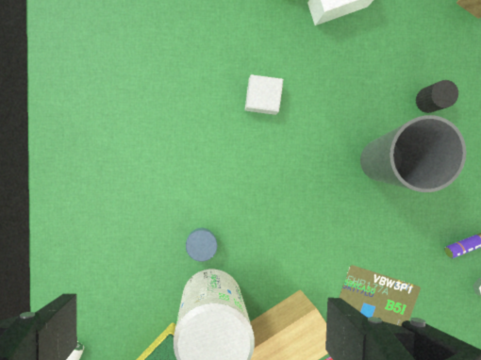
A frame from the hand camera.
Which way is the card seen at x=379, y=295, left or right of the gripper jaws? That's right.
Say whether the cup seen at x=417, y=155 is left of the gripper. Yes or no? no
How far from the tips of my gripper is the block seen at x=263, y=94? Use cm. Approximately 28.1 cm.
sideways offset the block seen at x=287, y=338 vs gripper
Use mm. Roughly 81 mm right.
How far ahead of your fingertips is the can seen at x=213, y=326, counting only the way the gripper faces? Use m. About 0.126 m.
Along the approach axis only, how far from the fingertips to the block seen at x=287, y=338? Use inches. 7.3 in from the fingertips.
